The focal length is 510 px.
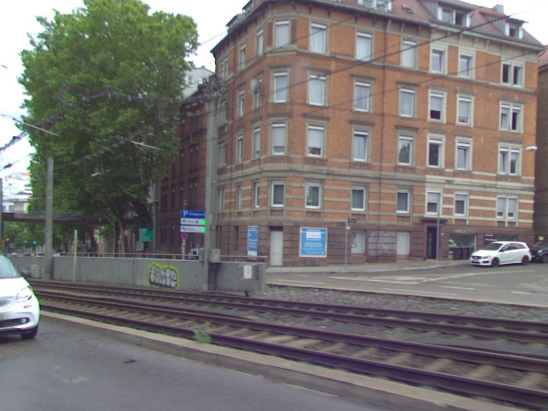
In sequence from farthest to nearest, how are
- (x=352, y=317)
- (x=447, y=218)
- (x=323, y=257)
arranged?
1. (x=447, y=218)
2. (x=323, y=257)
3. (x=352, y=317)

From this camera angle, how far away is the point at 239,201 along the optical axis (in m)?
39.1

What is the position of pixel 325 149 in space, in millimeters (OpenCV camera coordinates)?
(3525, -3642, 33970)

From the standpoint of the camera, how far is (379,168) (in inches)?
1373

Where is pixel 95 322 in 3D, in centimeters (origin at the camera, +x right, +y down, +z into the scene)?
(-382, 250, 1157)

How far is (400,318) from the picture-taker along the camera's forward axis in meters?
11.3

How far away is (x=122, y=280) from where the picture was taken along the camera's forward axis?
26.2 meters

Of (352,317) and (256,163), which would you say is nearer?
(352,317)

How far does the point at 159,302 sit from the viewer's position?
16.2 metres

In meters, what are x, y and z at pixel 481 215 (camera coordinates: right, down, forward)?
(15.57, 0.68, 36.68)

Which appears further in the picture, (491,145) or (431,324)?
(491,145)

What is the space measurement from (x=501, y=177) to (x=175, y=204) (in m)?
33.1

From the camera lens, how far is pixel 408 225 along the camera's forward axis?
35.2m

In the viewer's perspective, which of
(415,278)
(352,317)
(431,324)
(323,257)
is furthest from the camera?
(323,257)

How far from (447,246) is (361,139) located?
9.76 metres

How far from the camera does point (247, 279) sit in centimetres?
1782

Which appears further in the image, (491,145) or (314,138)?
(491,145)

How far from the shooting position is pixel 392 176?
34.9 meters

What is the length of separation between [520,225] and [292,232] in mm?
18617

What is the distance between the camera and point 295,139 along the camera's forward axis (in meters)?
33.5

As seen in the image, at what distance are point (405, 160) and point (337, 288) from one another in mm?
19171

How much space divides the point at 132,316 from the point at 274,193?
847 inches

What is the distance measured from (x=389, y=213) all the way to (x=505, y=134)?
11.8 meters
